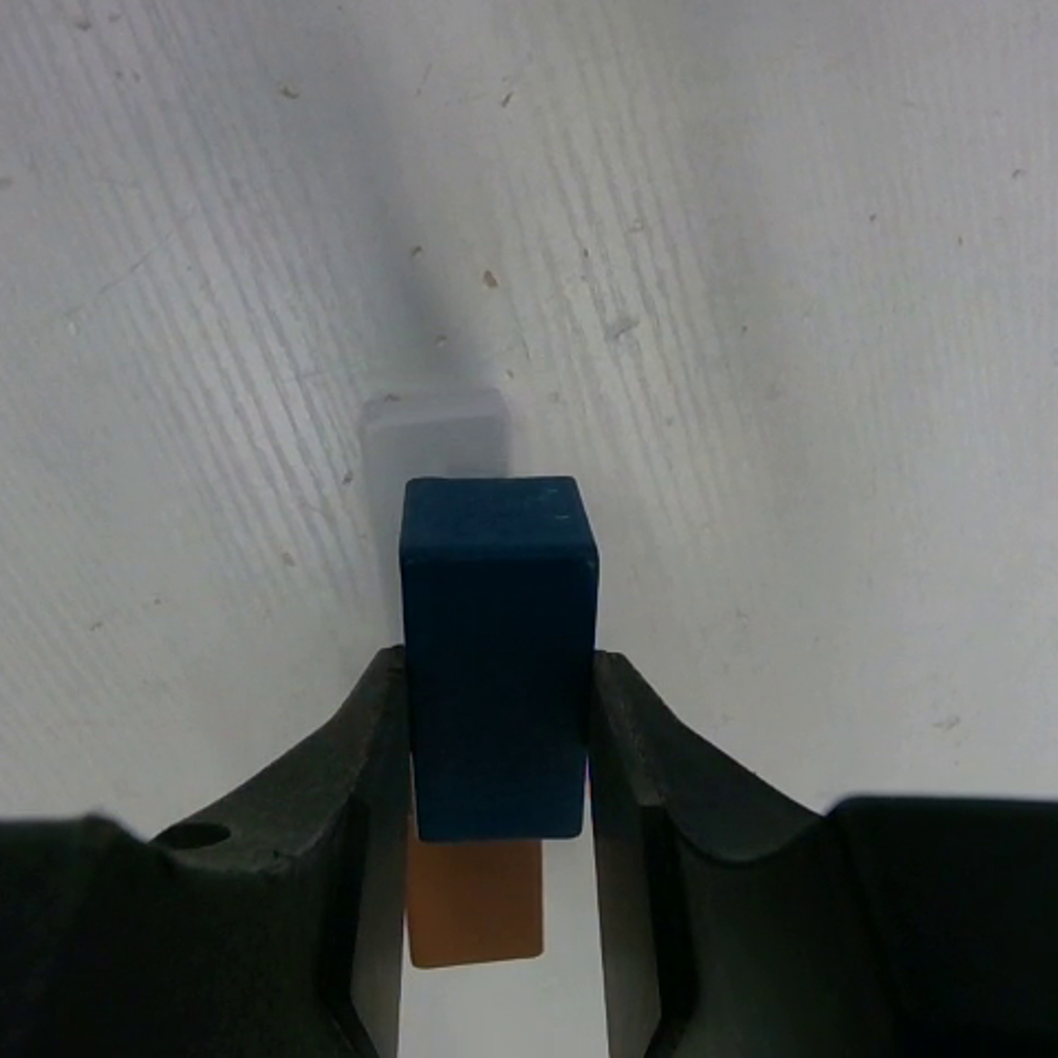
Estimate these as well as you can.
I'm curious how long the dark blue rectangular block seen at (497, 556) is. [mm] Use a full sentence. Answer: From one end to the other, the dark blue rectangular block seen at (497, 556) is roughly 60 mm.
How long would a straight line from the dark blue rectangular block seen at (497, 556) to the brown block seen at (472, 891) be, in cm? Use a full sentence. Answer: The vector from the dark blue rectangular block seen at (497, 556) to the brown block seen at (472, 891) has a length of 6.5 cm.
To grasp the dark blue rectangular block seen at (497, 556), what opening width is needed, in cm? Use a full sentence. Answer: To fit around the dark blue rectangular block seen at (497, 556), the fingers should spread 2.8 cm.
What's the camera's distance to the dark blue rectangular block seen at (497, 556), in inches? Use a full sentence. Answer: The dark blue rectangular block seen at (497, 556) lies at roughly 4.9 in from the camera.
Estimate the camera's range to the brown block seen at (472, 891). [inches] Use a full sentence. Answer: The distance between the lens and the brown block seen at (472, 891) is 6.0 in.
